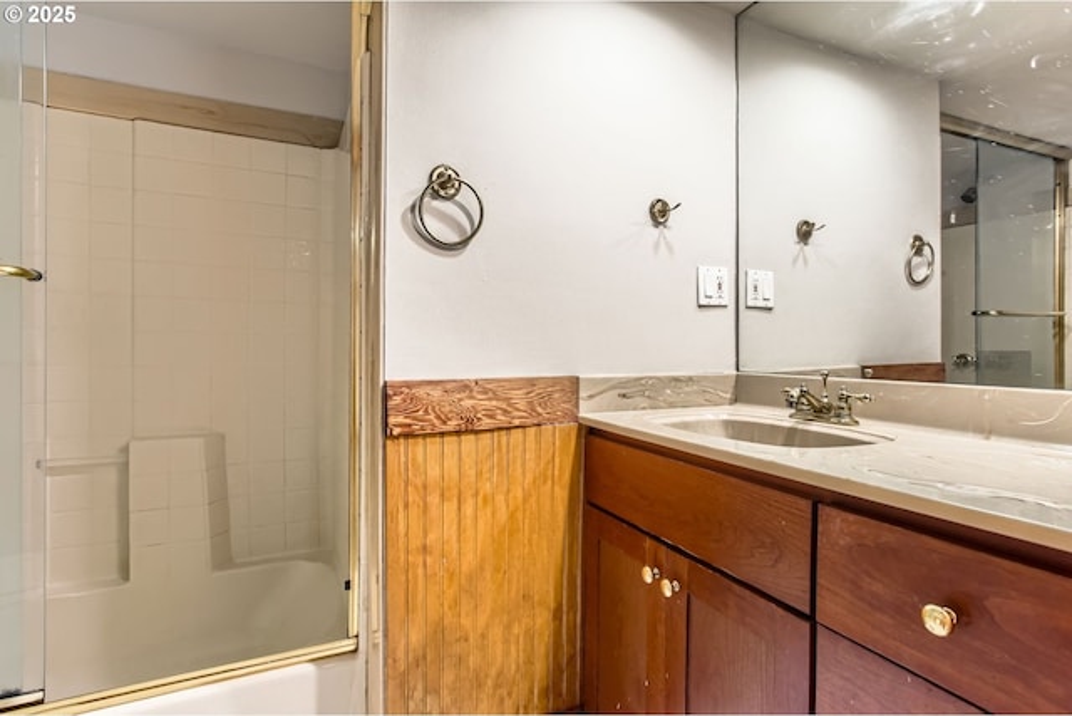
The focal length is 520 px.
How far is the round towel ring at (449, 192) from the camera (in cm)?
116.1
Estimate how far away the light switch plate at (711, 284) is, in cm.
150.6
